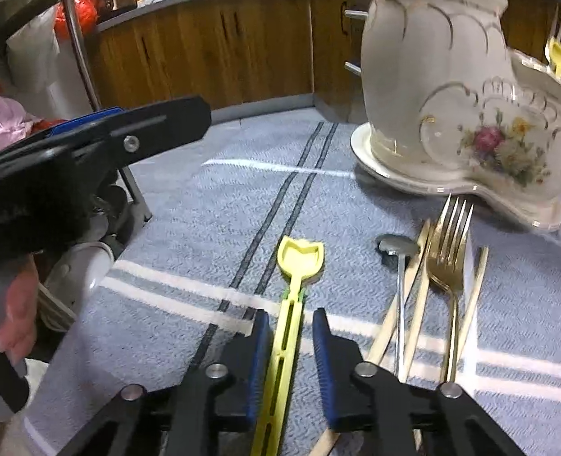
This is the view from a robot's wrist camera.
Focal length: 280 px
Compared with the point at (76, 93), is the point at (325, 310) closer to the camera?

yes

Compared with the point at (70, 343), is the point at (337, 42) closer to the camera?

no

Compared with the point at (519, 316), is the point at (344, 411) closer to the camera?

yes

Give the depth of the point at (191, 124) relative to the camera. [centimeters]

9.7

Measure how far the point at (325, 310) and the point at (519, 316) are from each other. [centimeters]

12.1

